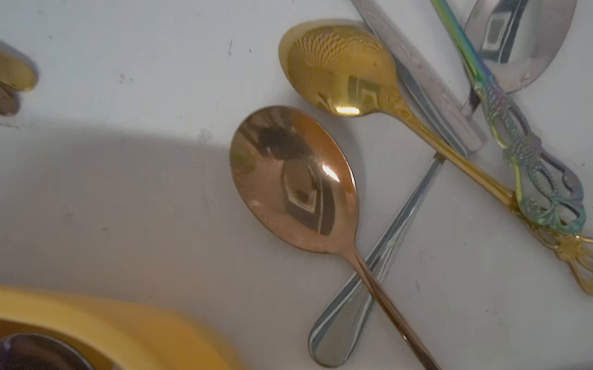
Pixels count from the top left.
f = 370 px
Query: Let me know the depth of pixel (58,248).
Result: Estimated at 6.4 in.
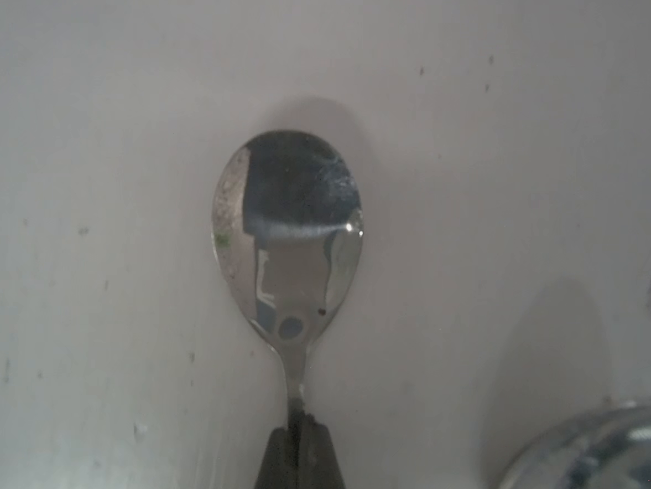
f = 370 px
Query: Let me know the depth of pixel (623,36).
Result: Estimated at 4.6 in.
